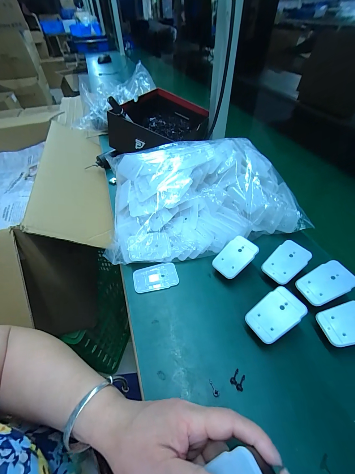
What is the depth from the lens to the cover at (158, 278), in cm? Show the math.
Edges: (133, 282), (177, 273)
Real size across the view: about 7.3 cm
Size in pixels = sqrt((177 - 133)^2 + (282 - 273)^2) = 45 px
Focal length: about 210 px
Depth = focal length * real size / size in pixels = 210 * 7.3 / 45 = 34.1 cm
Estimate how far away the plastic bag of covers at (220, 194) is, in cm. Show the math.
Edges: (106, 257), (304, 212)
Real size across the view: about 40.0 cm
Size in pixels = sqrt((304 - 106)^2 + (257 - 212)^2) = 203 px
Depth = focal length * real size / size in pixels = 210 * 40.0 / 203 = 41.4 cm
